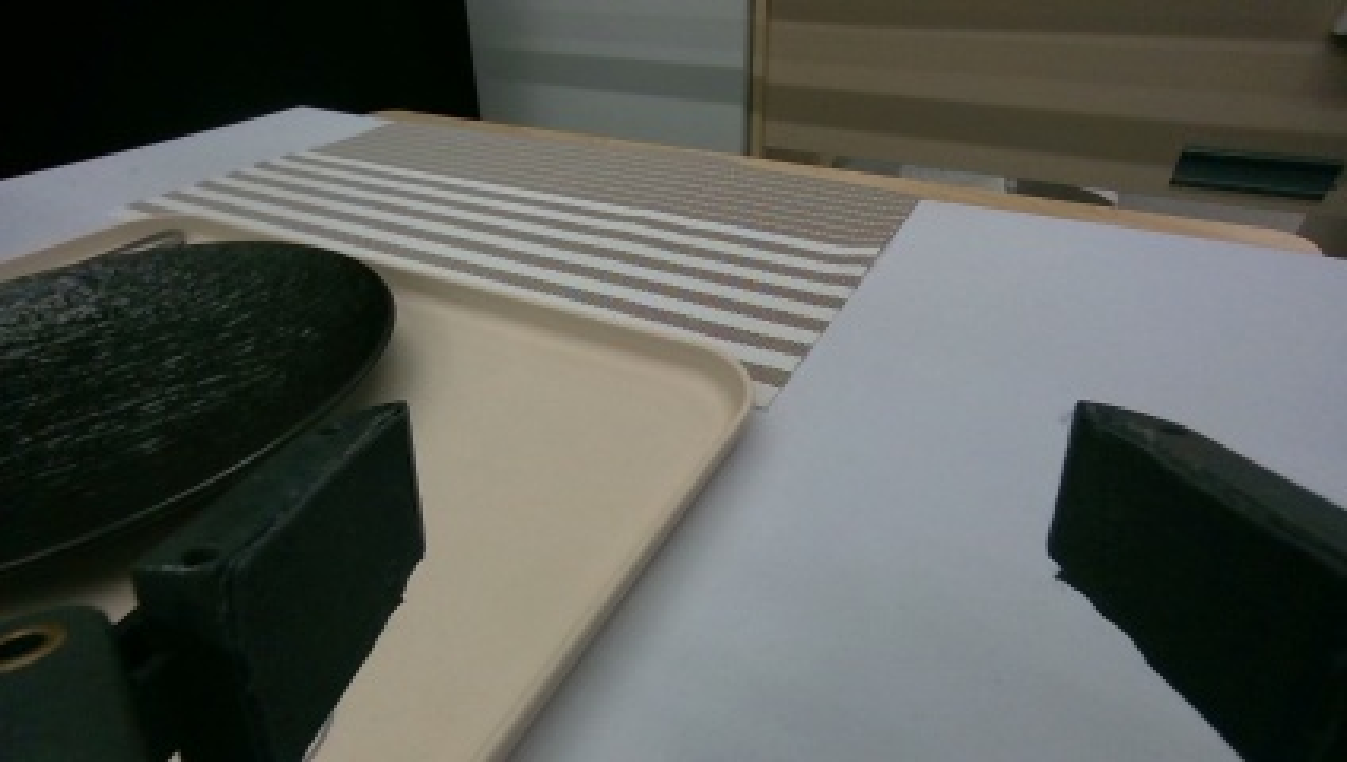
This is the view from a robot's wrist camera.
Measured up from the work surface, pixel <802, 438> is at 0 centimeters.
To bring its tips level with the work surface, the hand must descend 8 centimeters.
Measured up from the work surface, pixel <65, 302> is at 2 centimeters.
